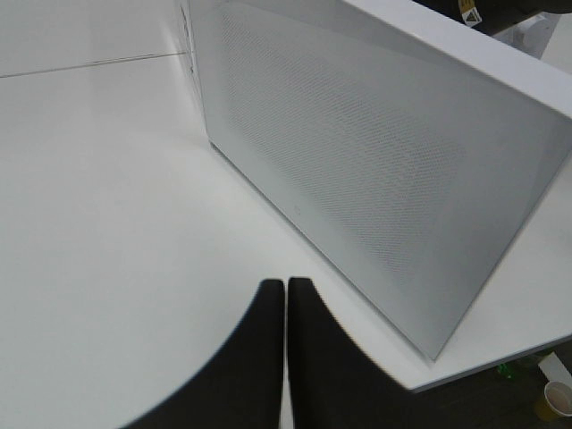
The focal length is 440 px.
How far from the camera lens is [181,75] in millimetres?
638

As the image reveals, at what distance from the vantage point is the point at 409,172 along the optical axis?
274mm

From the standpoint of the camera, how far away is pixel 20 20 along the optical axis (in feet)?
2.414

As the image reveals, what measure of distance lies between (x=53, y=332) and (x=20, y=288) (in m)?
0.061

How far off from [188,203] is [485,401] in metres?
1.051

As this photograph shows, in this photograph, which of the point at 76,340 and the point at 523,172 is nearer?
the point at 523,172

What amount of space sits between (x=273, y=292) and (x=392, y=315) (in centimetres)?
29.4

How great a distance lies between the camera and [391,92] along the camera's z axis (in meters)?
0.258

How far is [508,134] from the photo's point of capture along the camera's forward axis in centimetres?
20.8

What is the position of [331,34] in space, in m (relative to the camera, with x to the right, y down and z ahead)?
(0.029, -0.101, 0.280)

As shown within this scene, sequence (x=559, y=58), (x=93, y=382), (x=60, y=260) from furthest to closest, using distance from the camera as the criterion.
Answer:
(x=559, y=58) > (x=60, y=260) > (x=93, y=382)

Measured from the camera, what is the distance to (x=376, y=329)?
0.383 meters

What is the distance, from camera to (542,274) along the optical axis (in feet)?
1.388

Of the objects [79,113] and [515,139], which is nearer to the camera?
[515,139]

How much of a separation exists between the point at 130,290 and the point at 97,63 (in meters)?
0.399

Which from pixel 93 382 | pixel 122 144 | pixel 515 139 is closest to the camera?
pixel 515 139

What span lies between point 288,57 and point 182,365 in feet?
0.844

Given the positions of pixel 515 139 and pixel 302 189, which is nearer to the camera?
pixel 515 139

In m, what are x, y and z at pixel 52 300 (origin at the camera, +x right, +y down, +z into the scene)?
(-0.207, 0.095, 0.398)

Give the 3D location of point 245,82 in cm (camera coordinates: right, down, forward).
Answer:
(-3.6, -10.2, 40.2)

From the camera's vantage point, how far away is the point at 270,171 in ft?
1.443

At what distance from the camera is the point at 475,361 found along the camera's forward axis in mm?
366

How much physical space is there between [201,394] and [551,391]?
1.371 meters
